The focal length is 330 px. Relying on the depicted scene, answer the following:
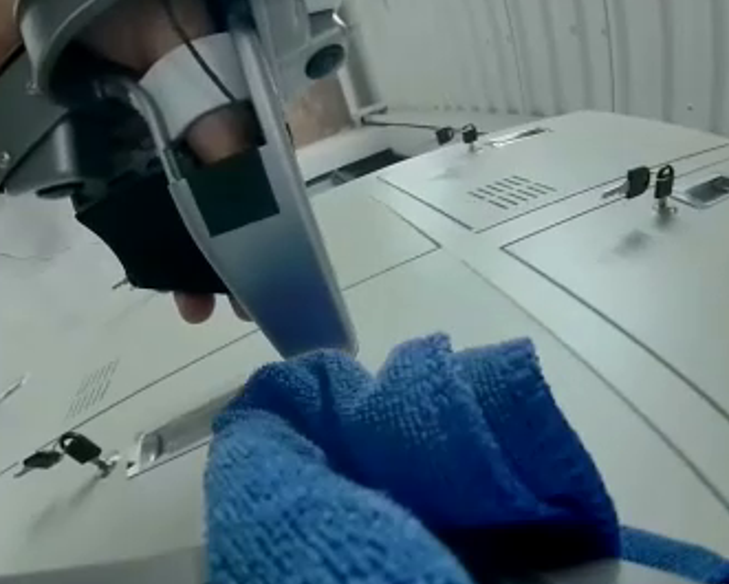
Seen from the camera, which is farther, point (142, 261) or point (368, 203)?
point (368, 203)

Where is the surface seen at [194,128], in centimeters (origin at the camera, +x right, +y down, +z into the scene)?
(-4.2, -4.1, 7.6)

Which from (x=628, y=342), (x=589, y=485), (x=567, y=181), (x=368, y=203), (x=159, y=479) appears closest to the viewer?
(x=589, y=485)

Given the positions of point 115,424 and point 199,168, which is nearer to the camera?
point 199,168

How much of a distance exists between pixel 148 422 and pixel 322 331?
7.02 inches

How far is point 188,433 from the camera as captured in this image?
17.3cm

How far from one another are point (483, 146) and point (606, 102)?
1763 millimetres

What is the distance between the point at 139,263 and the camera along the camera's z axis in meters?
0.122

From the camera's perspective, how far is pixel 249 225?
0.270 feet

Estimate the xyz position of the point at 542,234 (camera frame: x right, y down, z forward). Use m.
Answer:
(0.127, -0.044, 0.222)

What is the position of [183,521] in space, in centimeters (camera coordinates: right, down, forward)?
(-8.8, 10.5, 12.6)

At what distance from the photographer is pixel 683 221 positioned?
18.6cm

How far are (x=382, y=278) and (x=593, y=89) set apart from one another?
7.020 feet

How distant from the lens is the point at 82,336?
0.410 m

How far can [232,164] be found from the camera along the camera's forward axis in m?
0.076

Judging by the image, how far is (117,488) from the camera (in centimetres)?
15.5

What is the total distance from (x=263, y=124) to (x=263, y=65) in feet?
0.052

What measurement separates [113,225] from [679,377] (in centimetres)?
24.1

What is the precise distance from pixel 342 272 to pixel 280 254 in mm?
178

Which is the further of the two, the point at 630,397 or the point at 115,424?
the point at 115,424

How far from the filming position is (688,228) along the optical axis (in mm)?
178

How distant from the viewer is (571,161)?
325mm

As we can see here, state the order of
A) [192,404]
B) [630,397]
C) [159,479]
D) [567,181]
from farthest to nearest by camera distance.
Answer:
[567,181] > [192,404] > [159,479] > [630,397]
